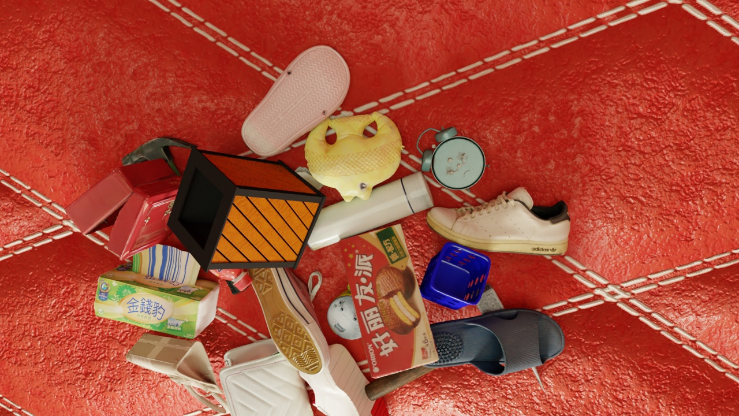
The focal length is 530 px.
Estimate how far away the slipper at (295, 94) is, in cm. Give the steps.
Opposite edges: (250, 150), (342, 57)
Physical size across the line of sight: about 22.1 cm
Apparent size = sqrt((342 - 250)^2 + (150 - 57)^2) = 131 px
Distance = focal length * physical size / apparent size = 530 * 22.1 / 131 = 89.4 cm
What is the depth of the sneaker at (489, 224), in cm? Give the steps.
Opposite edges: (427, 214), (570, 224)
Physical size across the line of sight: about 23.9 cm
Apparent size = sqrt((570 - 427)^2 + (224 - 214)^2) = 143 px
Distance = focal length * physical size / apparent size = 530 * 23.9 / 143 = 88.6 cm
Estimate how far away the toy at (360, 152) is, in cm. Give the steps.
Opposite edges: (304, 156), (400, 156)
Physical size across the line of sight: about 16.2 cm
Apparent size = 400 - 304 = 96 px
Distance = focal length * physical size / apparent size = 530 * 16.2 / 96 = 89.4 cm
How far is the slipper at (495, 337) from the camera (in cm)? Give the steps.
Opposite edges: (426, 365), (564, 336)
Physical size across the line of sight: about 23.7 cm
Apparent size = sqrt((564 - 426)^2 + (365 - 336)^2) = 141 px
Distance = focal length * physical size / apparent size = 530 * 23.7 / 141 = 89.1 cm
